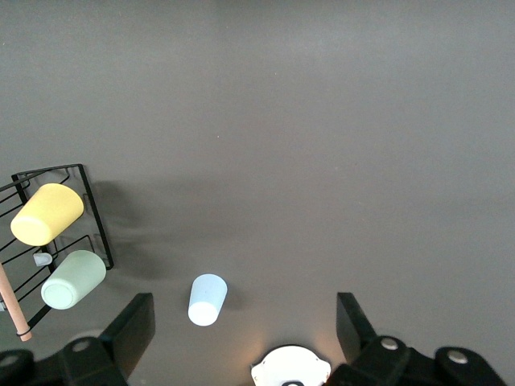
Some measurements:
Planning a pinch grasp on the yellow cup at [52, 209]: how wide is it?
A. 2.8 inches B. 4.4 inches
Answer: A. 2.8 inches
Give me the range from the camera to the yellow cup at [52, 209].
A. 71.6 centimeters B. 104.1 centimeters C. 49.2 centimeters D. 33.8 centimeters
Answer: C. 49.2 centimeters
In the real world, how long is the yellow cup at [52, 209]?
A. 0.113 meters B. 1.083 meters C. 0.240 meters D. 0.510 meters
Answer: A. 0.113 meters
